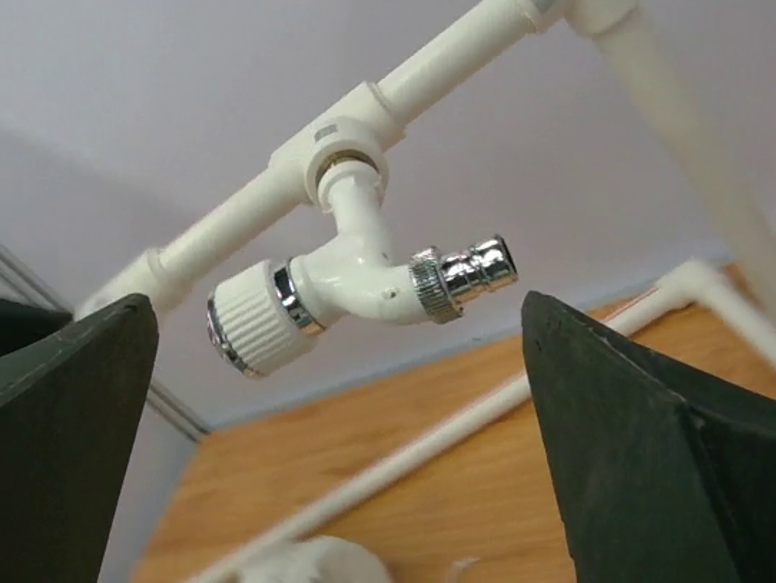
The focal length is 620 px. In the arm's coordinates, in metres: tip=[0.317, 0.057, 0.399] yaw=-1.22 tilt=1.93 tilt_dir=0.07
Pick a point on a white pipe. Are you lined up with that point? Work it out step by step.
White pipe: at (629, 46)
Where the gripper would land if lowered vertically: below the image
Error right in the image ≈ 0.132 m
Error up in the image ≈ 0.157 m
Image right, in the arm's axes = (cos(yaw), sin(yaw)) = (cos(-1.22), sin(-1.22)) = (0.344, -0.939)
Image up, in the arm's axes = (-sin(yaw), cos(yaw)) = (0.939, 0.344)
Move = error right × image right + error up × image up = 0.132 × (0.344, -0.939) + 0.157 × (0.939, 0.344) = (0.193, -0.070) m
Goal = tip + move = (0.317, 0.057) + (0.193, -0.070) = (0.510, -0.013) m
Length of the move = √(0.193² + (-0.070)²) = 0.205 m
Lined up (within 0.02 m)? 0.205 ≥ 0.02, so no
